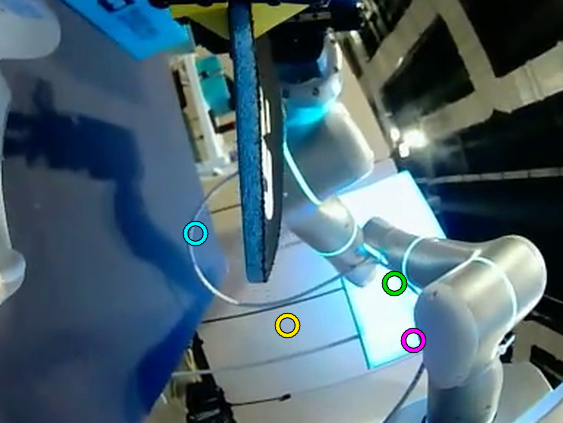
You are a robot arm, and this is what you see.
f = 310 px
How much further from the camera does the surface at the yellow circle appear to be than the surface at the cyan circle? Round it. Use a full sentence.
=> Relative to the surface at the cyan circle, the surface at the yellow circle is further back by 145 centimeters.
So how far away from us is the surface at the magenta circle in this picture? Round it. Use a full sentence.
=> The surface at the magenta circle has a depth from the camera of 137 centimeters.
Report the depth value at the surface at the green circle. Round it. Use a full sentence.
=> The camera sees the surface at the green circle at a depth of 157 centimeters.
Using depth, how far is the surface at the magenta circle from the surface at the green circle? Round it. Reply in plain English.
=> Straight-line distance, the surface at the magenta circle to the surface at the green circle: 34 centimeters.
